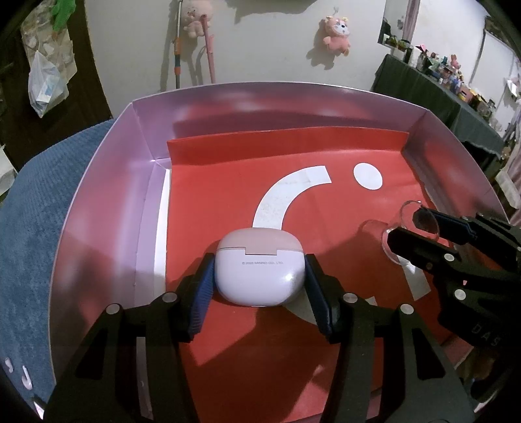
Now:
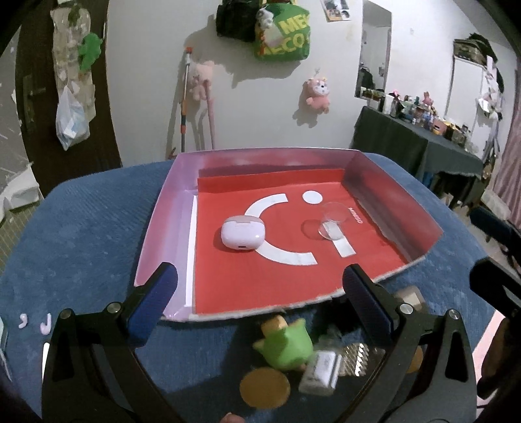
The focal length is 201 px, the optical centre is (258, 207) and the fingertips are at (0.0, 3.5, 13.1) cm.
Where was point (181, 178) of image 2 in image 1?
[142, 139]
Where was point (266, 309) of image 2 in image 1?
out of view
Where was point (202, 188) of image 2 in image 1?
[177, 158]
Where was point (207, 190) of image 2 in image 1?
[188, 161]
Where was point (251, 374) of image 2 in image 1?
out of view
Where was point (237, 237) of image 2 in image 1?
[250, 288]
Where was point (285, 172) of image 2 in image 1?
[319, 129]
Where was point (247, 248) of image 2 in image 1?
[268, 306]
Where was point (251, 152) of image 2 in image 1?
[264, 89]
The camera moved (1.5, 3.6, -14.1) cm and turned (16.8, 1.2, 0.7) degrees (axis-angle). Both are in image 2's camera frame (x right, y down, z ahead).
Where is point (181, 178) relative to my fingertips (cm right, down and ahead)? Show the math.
Match in image 1: (142, 139)
Lens distortion: too large to triangulate
Estimated depth ~ 30.0 cm
Right of the camera ~ -12.1 cm
Down from the camera ~ -4.7 cm
Offset = (right, down, depth) - fingertips = (-12.1, -4.7, 30.0) - (0.0, 3.5, 13.1) = (-12.1, -8.2, 16.9) cm
Would closing now pinch that exact spot? no
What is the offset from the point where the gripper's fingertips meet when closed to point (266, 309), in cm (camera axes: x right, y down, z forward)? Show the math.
Match in image 1: out of view, so can't triangulate
Estimated depth ~ 13.7 cm
Right of the camera ~ 0.6 cm
Down from the camera ~ 7.7 cm
Offset = (right, down, depth) - fingertips = (0.6, 7.7, 13.7) - (0.0, 3.5, 13.1) = (0.6, 4.2, 0.6) cm
Would closing now pinch that exact spot? no
